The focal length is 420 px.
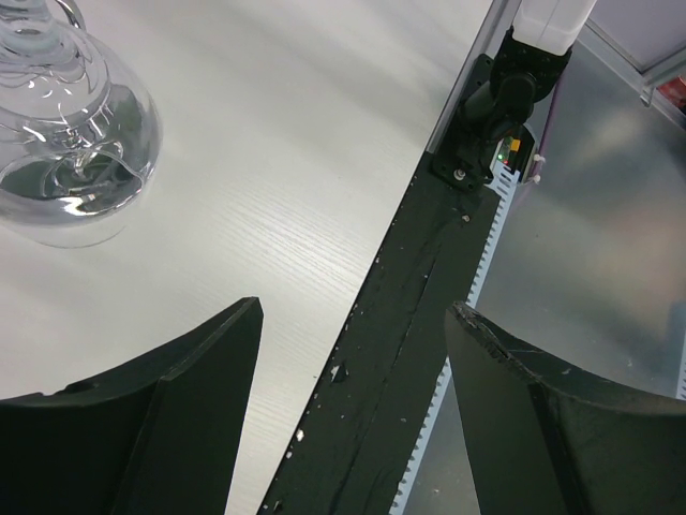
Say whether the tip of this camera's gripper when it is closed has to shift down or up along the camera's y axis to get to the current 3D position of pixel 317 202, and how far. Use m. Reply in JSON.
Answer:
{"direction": "up", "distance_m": 0.076}

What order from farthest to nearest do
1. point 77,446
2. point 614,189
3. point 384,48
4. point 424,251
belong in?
point 614,189, point 384,48, point 424,251, point 77,446

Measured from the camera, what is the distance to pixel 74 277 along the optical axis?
0.336m

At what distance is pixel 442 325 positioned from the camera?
0.446 meters

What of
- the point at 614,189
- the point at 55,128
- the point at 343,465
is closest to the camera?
the point at 55,128

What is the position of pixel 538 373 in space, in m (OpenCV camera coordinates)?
(0.038, 0.023, 0.083)

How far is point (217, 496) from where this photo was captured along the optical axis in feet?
0.349

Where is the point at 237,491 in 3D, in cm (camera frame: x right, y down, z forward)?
(-9.3, 19.5, 34.7)

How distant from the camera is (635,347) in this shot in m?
0.547

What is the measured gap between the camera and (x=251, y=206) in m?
0.401

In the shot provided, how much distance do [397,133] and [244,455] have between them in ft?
1.198

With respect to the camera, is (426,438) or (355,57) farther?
(355,57)

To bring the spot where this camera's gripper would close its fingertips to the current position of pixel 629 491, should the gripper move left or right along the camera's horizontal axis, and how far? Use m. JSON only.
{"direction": "right", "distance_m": 0.037}

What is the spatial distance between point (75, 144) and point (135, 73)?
93mm

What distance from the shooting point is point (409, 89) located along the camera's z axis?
501mm

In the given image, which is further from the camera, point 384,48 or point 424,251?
point 384,48

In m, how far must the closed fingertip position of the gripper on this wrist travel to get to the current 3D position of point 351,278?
0.274

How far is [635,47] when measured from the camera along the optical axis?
65.4cm

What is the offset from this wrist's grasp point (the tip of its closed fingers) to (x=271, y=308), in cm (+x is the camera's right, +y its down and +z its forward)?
(-7.2, 2.7, 24.0)

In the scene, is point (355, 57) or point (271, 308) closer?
point (271, 308)

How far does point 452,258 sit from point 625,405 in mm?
414

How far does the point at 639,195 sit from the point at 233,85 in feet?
1.929

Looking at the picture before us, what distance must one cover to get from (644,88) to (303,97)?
0.584 meters

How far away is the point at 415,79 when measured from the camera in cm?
50.7

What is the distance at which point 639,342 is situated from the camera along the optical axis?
0.552m

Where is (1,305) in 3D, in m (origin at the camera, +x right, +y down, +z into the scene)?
(-0.264, 0.036, 0.315)

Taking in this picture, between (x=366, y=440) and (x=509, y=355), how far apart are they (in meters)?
0.333
